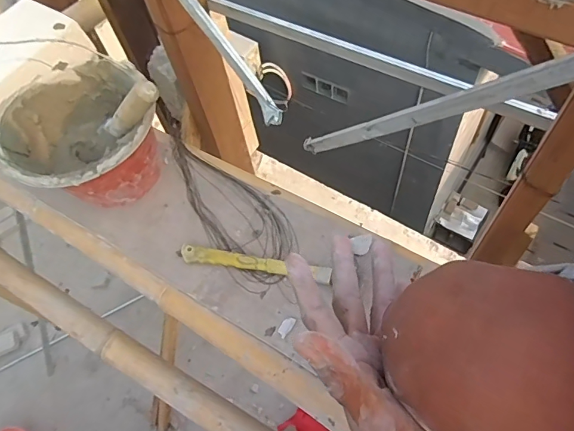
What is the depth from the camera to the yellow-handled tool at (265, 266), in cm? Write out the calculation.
Edges: (180, 253), (331, 276)
Physical span parallel to the image plane ≈ 24.4 cm
Span in the image = sqrt((331 - 180)^2 + (276 - 253)^2) = 153 px
Focal length ≈ 420 px
Depth = focal length * physical span / span in the image = 420 * 24.4 / 153 = 67.0 cm
